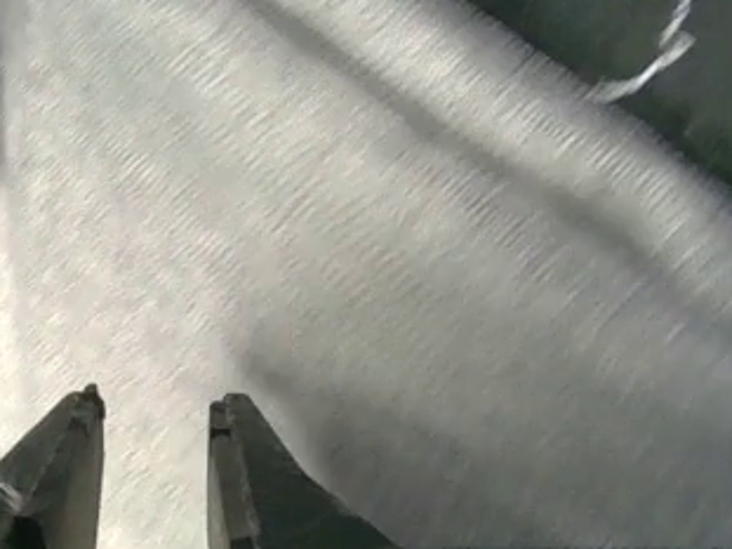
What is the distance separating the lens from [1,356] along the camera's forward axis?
0.242 meters

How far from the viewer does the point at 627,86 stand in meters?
0.115

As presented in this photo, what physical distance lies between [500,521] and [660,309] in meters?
0.035

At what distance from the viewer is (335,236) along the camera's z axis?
0.146m

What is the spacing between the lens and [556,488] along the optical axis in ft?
0.404

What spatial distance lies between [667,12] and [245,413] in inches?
2.62

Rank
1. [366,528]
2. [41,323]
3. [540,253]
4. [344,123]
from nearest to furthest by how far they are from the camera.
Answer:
[366,528], [540,253], [344,123], [41,323]

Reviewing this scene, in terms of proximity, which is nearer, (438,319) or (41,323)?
(438,319)

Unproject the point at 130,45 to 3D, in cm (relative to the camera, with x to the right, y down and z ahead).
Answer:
(-4.2, -4.1, 17.9)

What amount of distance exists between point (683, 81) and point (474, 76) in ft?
0.083

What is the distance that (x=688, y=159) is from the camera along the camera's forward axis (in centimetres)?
11.1

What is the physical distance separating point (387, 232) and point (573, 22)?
1.40 inches

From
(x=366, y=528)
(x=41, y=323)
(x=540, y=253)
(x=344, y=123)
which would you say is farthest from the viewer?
(x=41, y=323)

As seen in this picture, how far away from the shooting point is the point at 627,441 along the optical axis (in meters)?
0.115

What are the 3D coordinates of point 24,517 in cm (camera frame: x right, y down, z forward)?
(-3.3, 2.4, 9.5)

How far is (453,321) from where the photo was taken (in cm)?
13.2

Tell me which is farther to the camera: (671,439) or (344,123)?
(344,123)

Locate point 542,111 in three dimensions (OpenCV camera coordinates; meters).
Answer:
(0.019, -0.018, 0.120)

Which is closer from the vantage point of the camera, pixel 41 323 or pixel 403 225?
pixel 403 225

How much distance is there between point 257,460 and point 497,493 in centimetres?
3.4

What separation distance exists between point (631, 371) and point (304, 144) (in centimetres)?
5.8

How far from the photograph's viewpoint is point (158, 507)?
0.611 ft

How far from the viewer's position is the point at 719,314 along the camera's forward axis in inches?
4.21
